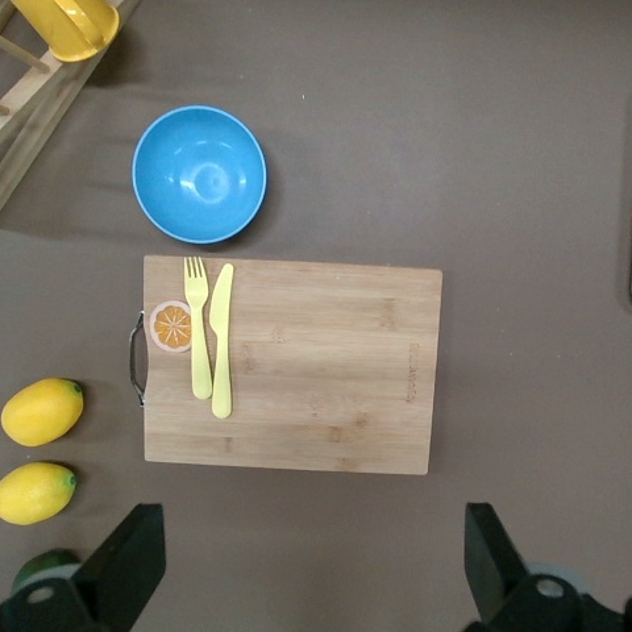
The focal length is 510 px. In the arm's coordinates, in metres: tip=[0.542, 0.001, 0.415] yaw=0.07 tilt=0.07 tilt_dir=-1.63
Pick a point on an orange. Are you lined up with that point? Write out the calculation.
Orange: pixel (173, 315)
Where the gripper would land: (341, 321)
Offset right in the picture ≈ -0.186 m
Offset up in the picture ≈ 0.010 m
Picture right, in the arm's axes = (cos(yaw), sin(yaw)) = (cos(0.07), sin(0.07)) = (0.998, 0.070)
Picture up, in the arm's axes = (-sin(yaw), cos(yaw)) = (-0.070, 0.998)
Move = offset right × picture right + offset up × picture up = -0.186 × (0.998, 0.070) + 0.010 × (-0.070, 0.998) = (-0.186, -0.003) m
Target = tip + move = (0.542, 0.001) + (-0.186, -0.003) = (0.356, -0.002) m
Length of the move = √((-0.186)² + (-0.003)²) = 0.186 m
Lined up (within 0.02 m)? 0.186 ≥ 0.02, so no
